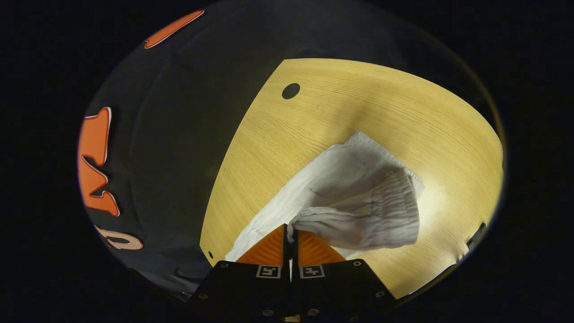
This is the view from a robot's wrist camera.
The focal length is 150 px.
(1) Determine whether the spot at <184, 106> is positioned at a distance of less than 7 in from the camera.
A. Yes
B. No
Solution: B
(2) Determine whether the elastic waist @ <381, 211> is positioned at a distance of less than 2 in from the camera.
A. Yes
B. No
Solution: B
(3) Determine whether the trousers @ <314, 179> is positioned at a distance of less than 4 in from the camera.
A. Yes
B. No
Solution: B
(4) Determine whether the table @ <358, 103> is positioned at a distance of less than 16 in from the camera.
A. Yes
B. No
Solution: A
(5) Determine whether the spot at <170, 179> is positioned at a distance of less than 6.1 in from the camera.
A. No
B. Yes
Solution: A
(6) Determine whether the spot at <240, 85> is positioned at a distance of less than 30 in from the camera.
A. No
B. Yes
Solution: B
